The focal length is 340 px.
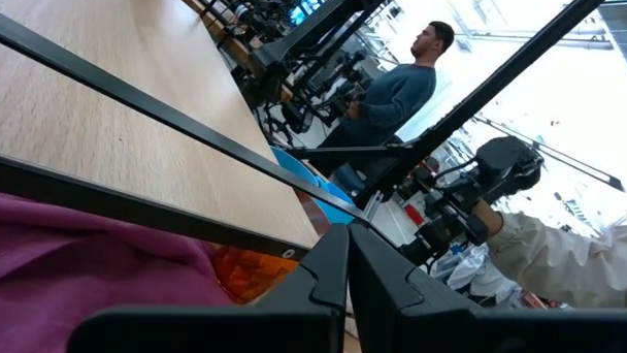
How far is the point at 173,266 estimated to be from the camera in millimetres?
278

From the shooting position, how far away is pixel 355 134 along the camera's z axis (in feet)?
6.513

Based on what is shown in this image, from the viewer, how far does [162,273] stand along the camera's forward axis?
10.58 inches

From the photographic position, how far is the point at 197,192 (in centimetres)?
13.7

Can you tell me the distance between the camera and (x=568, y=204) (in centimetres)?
348.8

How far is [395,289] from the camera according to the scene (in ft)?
0.209

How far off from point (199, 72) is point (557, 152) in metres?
4.381

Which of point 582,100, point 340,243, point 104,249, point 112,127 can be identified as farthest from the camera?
point 582,100

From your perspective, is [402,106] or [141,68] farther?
[402,106]

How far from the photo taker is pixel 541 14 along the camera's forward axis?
3110 millimetres

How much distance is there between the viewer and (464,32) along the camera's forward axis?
3.809m

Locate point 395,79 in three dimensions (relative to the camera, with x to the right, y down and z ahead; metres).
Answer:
(0.484, -0.568, 1.965)

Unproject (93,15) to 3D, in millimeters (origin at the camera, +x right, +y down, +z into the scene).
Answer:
(-122, -89, 188)

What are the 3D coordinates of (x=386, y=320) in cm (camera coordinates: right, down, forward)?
(1.5, 2.9, 6.6)

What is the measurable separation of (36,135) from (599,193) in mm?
4340

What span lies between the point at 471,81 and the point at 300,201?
3979 mm

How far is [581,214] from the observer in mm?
3421

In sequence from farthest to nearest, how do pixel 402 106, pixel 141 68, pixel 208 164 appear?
pixel 402 106
pixel 141 68
pixel 208 164

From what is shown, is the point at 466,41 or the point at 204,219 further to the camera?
the point at 466,41

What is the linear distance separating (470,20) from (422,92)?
2519 mm

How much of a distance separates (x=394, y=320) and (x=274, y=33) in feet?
5.455

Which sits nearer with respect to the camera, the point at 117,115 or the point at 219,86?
the point at 117,115

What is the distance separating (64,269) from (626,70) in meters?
3.790
